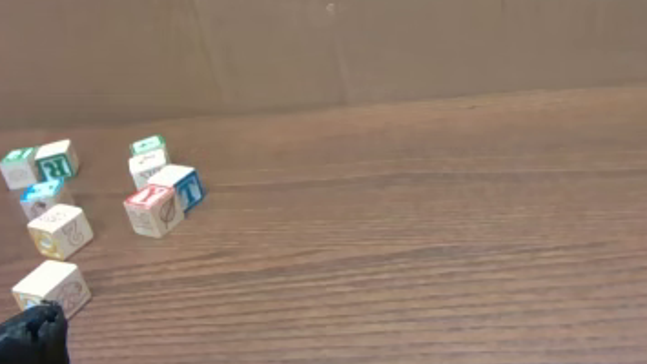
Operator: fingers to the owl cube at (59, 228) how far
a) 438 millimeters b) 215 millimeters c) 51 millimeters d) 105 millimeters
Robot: a) 438 millimeters
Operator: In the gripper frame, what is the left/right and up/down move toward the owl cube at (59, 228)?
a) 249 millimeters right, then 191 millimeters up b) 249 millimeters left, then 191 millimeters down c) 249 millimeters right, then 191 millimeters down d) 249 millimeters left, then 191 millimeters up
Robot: b) 249 millimeters left, then 191 millimeters down
